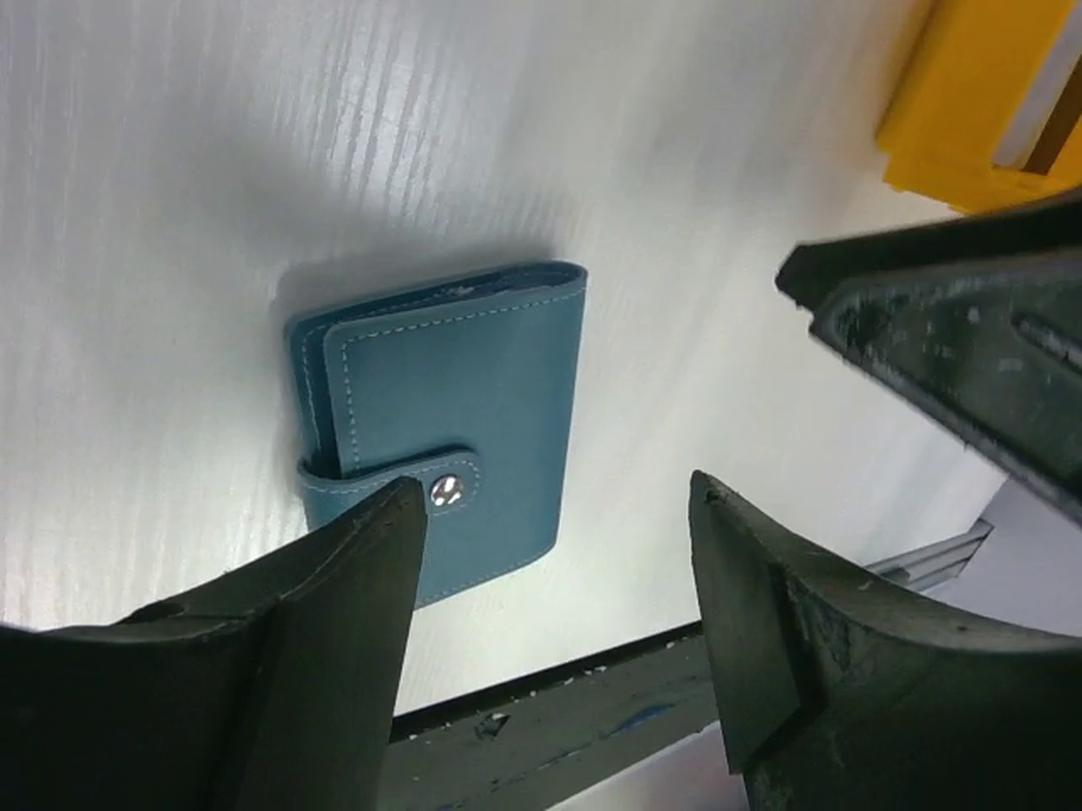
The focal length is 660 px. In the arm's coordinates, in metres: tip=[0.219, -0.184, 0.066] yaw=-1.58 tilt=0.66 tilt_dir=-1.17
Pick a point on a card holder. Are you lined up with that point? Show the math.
Card holder: pixel (452, 423)
Going straight down, the gripper lands at: (471, 411)
Gap right in the picture: about -0.005 m
Gap up in the picture: about -0.001 m
Picture right, in the arm's axes = (cos(yaw), sin(yaw)) = (cos(-1.58), sin(-1.58)) = (-0.009, -1.000)
Picture up, in the arm's axes = (-sin(yaw), cos(yaw)) = (1.000, -0.009)
Move = gap right * picture right + gap up * picture up = -0.005 * (-0.009, -1.000) + (-0.001) * (1.000, -0.009) = (-0.001, 0.005) m
Target = tip + move = (0.219, -0.184) + (-0.001, 0.005) = (0.218, -0.179) m
Distance to move = sqrt((-0.001)^2 + 0.005^2) = 0.005 m
Lined up (within 0.02 m)? 0.005 < 0.02, so yes
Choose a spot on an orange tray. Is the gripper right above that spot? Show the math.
Orange tray: pixel (981, 102)
Going straight down, the gripper lands at: (471, 411)
Gap right in the picture: about 0.191 m
Gap up in the picture: about 0.056 m
Picture right, in the arm's axes = (cos(yaw), sin(yaw)) = (cos(-1.58), sin(-1.58)) = (-0.009, -1.000)
Picture up, in the arm's axes = (-sin(yaw), cos(yaw)) = (1.000, -0.009)
Move = gap right * picture right + gap up * picture up = 0.191 * (-0.009, -1.000) + 0.056 * (1.000, -0.009) = (0.054, -0.192) m
Target = tip + move = (0.219, -0.184) + (0.054, -0.192) = (0.273, -0.376) m
Distance to move = sqrt(0.054^2 + (-0.192)^2) = 0.199 m
Lined up (within 0.02 m)? 0.199 >= 0.02, so no
